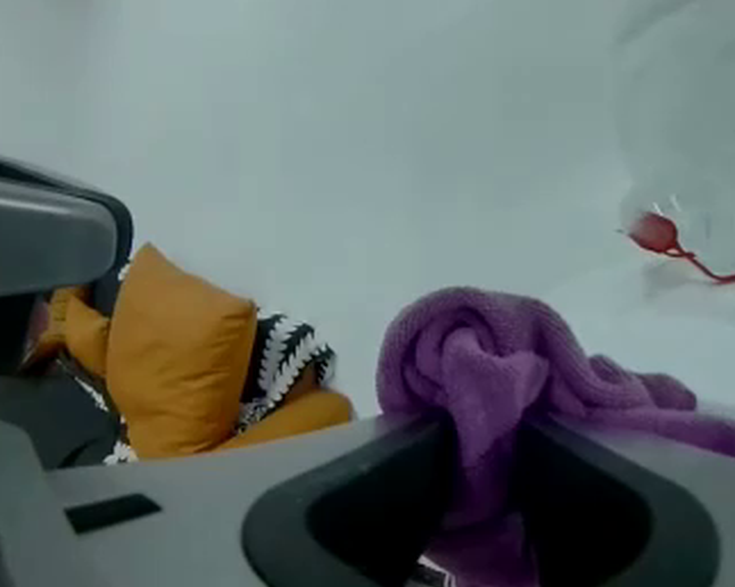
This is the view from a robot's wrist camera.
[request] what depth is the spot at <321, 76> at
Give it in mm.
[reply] 555
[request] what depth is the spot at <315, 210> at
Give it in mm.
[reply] 616
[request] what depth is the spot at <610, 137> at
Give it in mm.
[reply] 318
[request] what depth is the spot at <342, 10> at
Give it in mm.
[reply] 504
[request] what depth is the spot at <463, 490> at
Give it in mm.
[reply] 106
